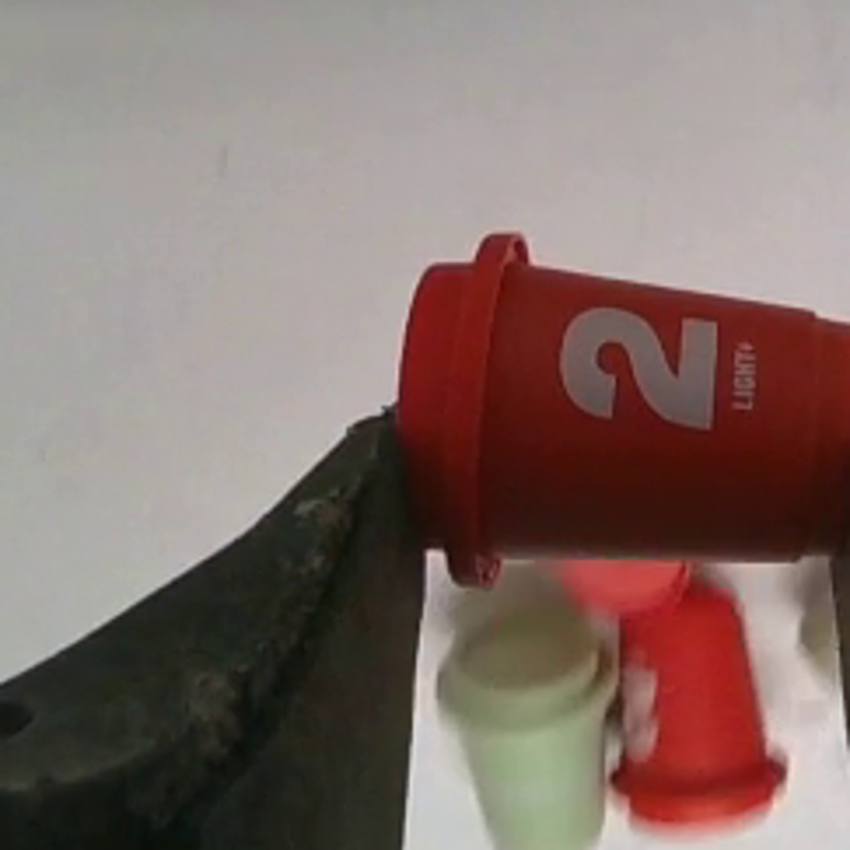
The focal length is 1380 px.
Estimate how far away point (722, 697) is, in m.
0.269
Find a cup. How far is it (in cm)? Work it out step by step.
Location: (575, 414)
Opposite edges: (618, 282), (640, 553)
Span in the image = sqrt((640 - 618)^2 + (553 - 282)^2) = 272 px
Actual span ≈ 2.5 cm
Distance = focal length * actual span / span in the image = 1380 * 2.5 / 272 = 12.7 cm
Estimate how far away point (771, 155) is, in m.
0.286
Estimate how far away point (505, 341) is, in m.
0.126
